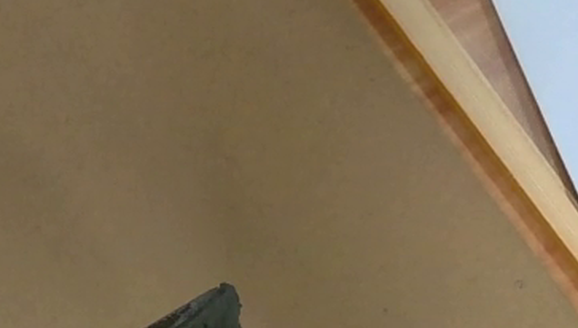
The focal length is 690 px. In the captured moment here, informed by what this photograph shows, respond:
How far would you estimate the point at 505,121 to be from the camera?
0.301 metres

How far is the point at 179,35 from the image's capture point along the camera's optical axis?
1.016 ft

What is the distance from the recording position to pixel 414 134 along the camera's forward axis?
31.4 cm

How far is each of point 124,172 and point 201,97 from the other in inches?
1.81

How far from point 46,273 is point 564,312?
0.790ft

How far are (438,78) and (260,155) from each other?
0.281ft

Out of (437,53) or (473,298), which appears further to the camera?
(473,298)

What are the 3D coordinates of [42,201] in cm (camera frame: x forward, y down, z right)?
(31.5, 1.7, -10.2)

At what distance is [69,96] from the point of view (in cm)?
31.2

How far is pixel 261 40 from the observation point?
310mm

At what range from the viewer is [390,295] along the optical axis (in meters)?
0.320

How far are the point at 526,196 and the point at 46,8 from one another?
219mm

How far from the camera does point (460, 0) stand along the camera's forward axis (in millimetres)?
312

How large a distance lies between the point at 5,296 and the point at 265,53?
0.153 m

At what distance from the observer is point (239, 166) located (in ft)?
1.030

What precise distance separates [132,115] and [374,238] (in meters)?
0.118

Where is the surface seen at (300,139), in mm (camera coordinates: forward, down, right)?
(314, -11, 6)

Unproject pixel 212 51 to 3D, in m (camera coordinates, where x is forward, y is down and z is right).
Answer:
(0.310, -0.047, -0.031)

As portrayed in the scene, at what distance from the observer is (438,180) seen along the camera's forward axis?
31.6 cm
